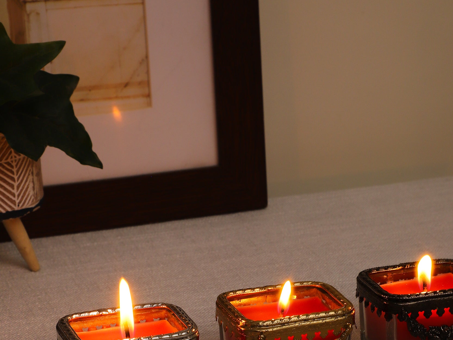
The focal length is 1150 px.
Input: distance from camera to the candle flame located at <126, 311>? Round it. Tell me briefly.
Output: 23 inches, roughly.
